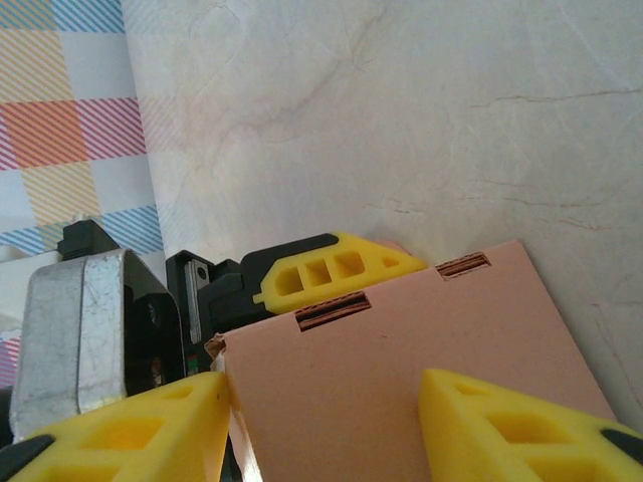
**Find the distance between point (276, 58) and the camera.
a. 40 cm b. 23 cm**
b

**Tell me how far it is between point (480, 208) and point (301, 56).
a. 45 cm b. 84 cm c. 24 cm d. 13 cm**
d

**For this photo, is point (301, 56) or point (410, 446) closer to the camera?
a. point (410, 446) b. point (301, 56)**
a

**Depth of the paper box seen at (402, 341) from the viewer?
a. 10 cm b. 5 cm**
a

